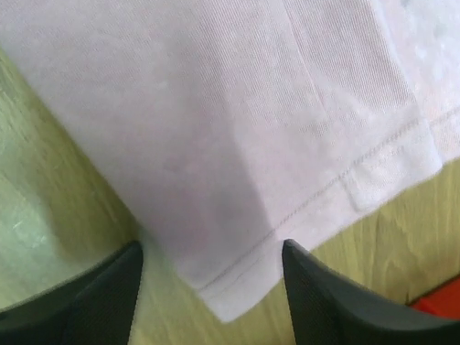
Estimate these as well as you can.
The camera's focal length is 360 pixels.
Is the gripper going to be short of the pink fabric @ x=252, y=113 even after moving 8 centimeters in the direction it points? No
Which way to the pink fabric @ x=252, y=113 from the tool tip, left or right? Right
